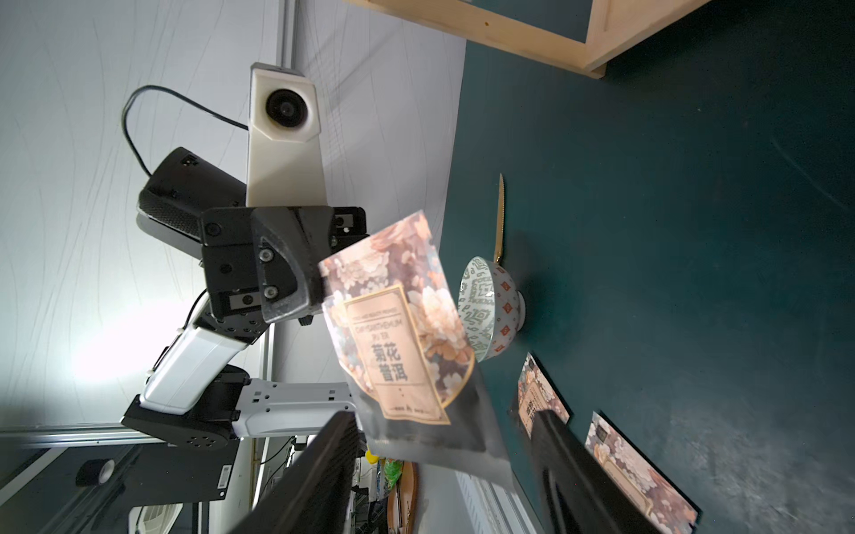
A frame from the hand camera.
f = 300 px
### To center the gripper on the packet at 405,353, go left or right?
left

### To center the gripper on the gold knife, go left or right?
right

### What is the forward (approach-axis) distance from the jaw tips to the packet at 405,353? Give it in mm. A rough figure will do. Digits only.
14

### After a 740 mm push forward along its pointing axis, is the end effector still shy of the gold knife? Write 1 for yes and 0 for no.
0

